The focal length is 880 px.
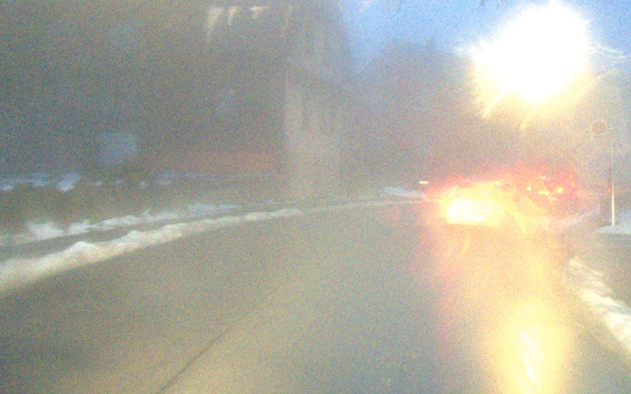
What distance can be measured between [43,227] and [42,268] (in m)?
4.88

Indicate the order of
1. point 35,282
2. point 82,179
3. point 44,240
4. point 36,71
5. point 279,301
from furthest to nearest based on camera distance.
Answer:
point 36,71
point 82,179
point 44,240
point 35,282
point 279,301

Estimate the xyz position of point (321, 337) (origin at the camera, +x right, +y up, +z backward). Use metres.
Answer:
(0.06, -1.23, -8.08)

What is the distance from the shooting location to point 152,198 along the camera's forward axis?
21528mm

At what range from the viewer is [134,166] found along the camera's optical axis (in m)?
22.7

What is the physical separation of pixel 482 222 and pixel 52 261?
40.1 ft

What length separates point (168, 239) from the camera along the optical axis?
53.3 ft

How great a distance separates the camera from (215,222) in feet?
64.8

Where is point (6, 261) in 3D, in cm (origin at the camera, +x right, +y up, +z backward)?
(-383, -76, -1132)

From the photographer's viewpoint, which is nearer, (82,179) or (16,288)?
(16,288)

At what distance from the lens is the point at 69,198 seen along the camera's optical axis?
17.9m

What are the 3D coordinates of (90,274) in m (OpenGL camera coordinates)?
(-2.91, -0.95, -11.72)

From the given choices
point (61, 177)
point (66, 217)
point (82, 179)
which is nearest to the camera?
point (66, 217)

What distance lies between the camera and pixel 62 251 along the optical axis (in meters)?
12.9

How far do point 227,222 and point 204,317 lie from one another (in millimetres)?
11387

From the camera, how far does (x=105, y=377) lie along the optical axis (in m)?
6.18

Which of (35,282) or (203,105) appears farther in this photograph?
(203,105)

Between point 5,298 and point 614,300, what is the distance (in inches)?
269

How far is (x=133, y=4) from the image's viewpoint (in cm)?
2156

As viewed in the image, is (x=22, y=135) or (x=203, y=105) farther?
(x=203, y=105)

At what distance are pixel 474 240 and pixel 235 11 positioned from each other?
311 inches

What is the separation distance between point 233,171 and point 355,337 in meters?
25.4

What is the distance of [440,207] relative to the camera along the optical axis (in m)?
22.2
